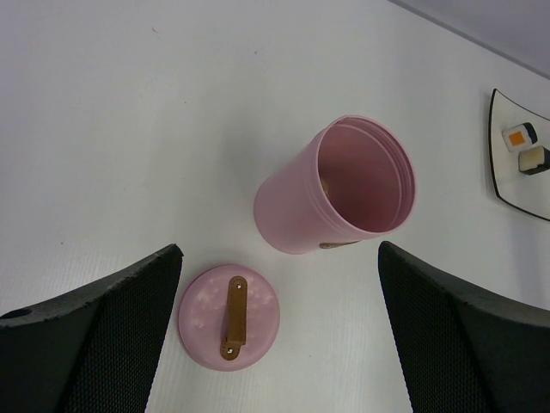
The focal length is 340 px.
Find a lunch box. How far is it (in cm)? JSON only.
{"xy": [296, 202], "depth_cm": 30.5}
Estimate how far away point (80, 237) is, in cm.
32.9
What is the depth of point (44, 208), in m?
0.323
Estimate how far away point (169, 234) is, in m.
0.361
